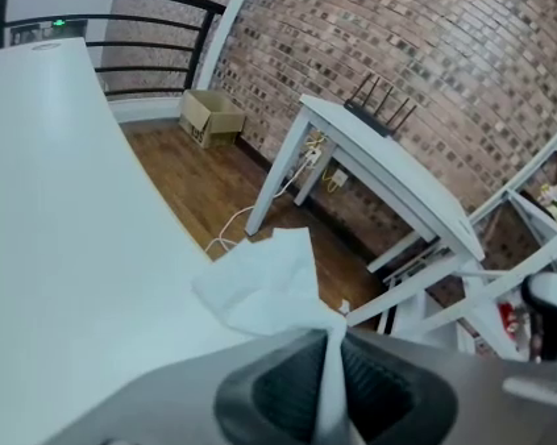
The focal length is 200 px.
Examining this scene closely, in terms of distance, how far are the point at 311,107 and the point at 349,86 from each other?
0.607m

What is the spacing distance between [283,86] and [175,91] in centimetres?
95.8

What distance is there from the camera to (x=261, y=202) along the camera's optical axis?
90.9 centimetres

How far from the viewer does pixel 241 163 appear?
4.765ft

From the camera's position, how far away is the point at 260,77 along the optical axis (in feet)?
4.076

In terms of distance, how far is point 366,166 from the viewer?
554mm

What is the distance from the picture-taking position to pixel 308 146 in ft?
4.005

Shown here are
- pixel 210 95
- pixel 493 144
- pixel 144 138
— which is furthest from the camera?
pixel 210 95

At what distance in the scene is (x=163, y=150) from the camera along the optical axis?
1.236 meters

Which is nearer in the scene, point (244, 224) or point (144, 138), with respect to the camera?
point (244, 224)

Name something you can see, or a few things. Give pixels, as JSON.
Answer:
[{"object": "crumpled white tissue", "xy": [265, 281]}, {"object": "black railing", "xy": [87, 8]}, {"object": "white desk", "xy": [385, 153]}]

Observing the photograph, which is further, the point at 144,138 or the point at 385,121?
the point at 144,138

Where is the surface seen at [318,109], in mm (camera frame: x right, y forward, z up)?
(113, 570, 356)

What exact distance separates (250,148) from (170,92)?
908 millimetres

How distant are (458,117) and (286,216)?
112.4 cm

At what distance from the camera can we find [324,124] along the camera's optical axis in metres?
0.591

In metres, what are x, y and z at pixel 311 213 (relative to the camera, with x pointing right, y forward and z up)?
(0.230, 1.377, 0.061)

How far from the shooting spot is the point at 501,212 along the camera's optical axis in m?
0.646
